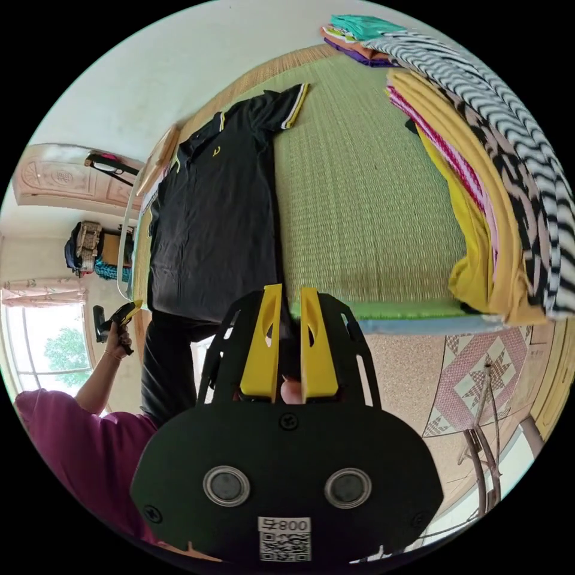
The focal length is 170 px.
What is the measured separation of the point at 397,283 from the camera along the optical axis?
15.1cm

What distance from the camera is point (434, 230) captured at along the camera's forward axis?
13.0 centimetres

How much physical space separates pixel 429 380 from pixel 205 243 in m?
0.87

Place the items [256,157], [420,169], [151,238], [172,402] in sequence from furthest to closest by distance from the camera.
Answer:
1. [151,238]
2. [172,402]
3. [256,157]
4. [420,169]

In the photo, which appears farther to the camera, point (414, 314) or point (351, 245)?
point (351, 245)

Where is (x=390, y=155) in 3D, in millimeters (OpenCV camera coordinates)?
(129, -173, 147)

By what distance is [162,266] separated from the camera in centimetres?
41.7

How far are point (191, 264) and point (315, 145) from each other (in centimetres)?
32.4

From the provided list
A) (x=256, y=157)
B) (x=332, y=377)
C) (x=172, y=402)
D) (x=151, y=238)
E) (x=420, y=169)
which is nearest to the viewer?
(x=332, y=377)

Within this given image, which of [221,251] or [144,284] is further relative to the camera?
[144,284]

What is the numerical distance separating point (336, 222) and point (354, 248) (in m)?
0.04

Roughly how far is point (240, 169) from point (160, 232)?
1.294 feet

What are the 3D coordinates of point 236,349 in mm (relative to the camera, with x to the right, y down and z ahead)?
(-25, 27, 73)

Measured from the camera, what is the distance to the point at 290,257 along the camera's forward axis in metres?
0.21

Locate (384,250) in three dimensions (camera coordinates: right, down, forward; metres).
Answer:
(0.100, -0.044, 0.158)

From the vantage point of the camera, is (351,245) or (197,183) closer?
(351,245)

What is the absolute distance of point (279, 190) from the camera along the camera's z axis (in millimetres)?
225

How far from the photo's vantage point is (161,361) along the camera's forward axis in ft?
1.19

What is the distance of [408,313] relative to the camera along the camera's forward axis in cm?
14.5

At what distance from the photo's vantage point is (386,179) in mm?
154

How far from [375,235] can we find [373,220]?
0.02 meters

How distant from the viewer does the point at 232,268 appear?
259 mm

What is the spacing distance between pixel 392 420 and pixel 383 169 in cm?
23.9
